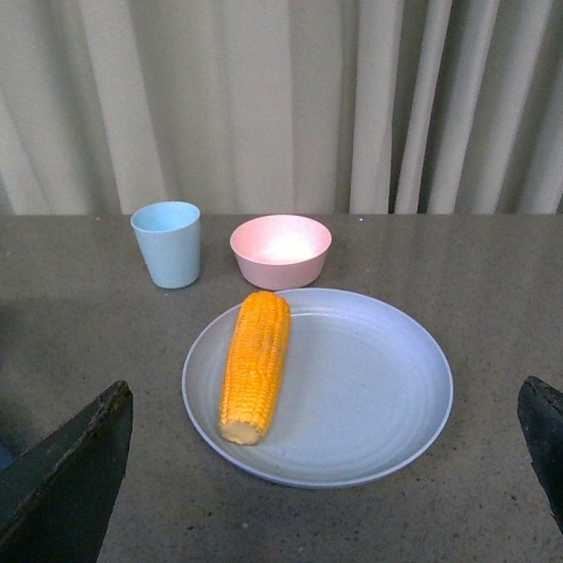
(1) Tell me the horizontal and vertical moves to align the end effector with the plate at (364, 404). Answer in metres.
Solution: 0.058 m right / 0.212 m down
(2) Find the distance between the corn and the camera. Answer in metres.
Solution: 0.374 m
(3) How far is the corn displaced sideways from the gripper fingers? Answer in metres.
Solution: 0.033 m left
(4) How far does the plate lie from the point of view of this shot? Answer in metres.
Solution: 0.393 m
